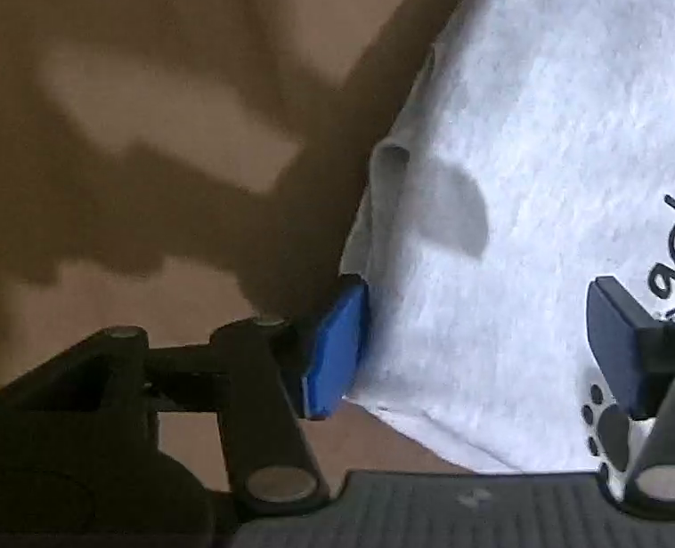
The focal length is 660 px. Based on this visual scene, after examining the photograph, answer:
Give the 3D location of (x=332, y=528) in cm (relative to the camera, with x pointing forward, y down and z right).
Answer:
(6.4, 2.6, -0.1)

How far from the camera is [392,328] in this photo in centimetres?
15.9

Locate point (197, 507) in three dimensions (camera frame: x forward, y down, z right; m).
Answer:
(0.067, 0.025, -0.015)

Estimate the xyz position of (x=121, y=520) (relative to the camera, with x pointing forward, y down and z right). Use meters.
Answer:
(0.064, 0.026, -0.023)

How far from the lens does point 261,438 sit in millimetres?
78

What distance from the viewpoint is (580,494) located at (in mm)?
63

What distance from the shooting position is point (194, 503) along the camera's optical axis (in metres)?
0.07

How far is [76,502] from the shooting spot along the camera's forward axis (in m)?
0.07

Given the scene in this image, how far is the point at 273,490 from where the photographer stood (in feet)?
0.23

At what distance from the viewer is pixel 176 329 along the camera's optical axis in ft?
0.50

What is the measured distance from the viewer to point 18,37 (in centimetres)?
12.4

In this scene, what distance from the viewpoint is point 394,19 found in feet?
0.60
